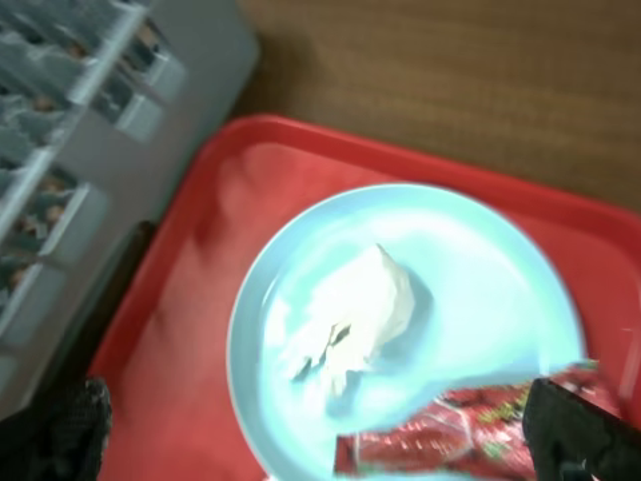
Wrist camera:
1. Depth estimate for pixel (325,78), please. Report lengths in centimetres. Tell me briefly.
About 31.6 centimetres from the camera.
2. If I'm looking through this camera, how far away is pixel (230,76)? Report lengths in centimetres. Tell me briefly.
Depth: 30.8 centimetres.
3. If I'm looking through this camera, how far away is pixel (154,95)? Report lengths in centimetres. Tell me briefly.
Maybe 25.7 centimetres.
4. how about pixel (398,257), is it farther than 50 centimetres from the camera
No
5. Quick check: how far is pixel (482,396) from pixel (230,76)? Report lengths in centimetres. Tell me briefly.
Close to 25.9 centimetres.
